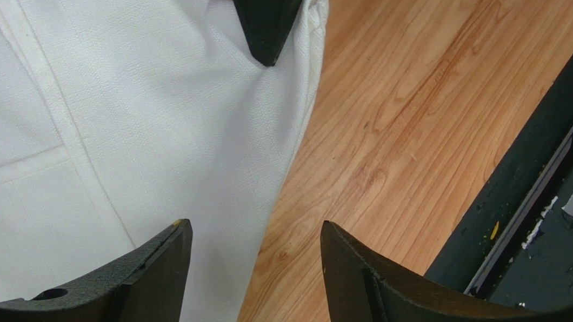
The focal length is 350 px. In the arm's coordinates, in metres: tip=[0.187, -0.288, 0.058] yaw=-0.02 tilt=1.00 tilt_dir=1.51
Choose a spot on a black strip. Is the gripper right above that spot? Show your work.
Black strip: at (508, 186)
Where the gripper would land: (250, 231)
Error right in the image ~ 0.165 m
Error up in the image ~ 0.031 m
Image right, in the arm's axes = (cos(yaw), sin(yaw)) = (cos(-0.02), sin(-0.02)) = (1.000, -0.020)
Image up, in the arm's axes = (-sin(yaw), cos(yaw)) = (0.020, 1.000)
Move = error right * image right + error up * image up = 0.165 * (1.000, -0.020) + 0.031 * (0.020, 1.000) = (0.166, 0.028) m
Target = tip + move = (0.187, -0.288) + (0.166, 0.028) = (0.353, -0.260) m
Distance to move = sqrt(0.166**2 + 0.028**2) = 0.168 m
Lined up (within 0.02 m)? 0.168 >= 0.02, so no
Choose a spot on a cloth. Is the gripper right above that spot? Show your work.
Cloth: at (104, 122)
Where the gripper would land: (250, 231)
Error right in the image ~ -0.082 m
Error up in the image ~ 0.059 m
Image right, in the arm's axes = (cos(yaw), sin(yaw)) = (cos(-0.02), sin(-0.02)) = (1.000, -0.020)
Image up, in the arm's axes = (-sin(yaw), cos(yaw)) = (0.020, 1.000)
Move = error right * image right + error up * image up = -0.082 * (1.000, -0.020) + 0.059 * (0.020, 1.000) = (-0.081, 0.061) m
Target = tip + move = (0.187, -0.288) + (-0.081, 0.061) = (0.106, -0.227) m
Distance to move = sqrt((-0.081)**2 + 0.061**2) = 0.101 m
Lined up (within 0.02 m)? 0.101 >= 0.02, so no
